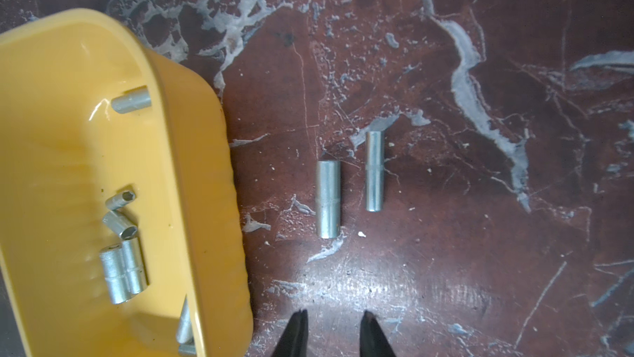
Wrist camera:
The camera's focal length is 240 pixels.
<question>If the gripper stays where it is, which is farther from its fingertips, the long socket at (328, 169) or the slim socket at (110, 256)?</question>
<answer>the slim socket</answer>
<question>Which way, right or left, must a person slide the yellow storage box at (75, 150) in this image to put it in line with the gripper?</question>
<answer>right</answer>
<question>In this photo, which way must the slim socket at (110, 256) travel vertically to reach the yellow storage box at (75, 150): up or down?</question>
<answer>up</answer>
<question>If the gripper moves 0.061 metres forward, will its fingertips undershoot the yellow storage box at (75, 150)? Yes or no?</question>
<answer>yes</answer>
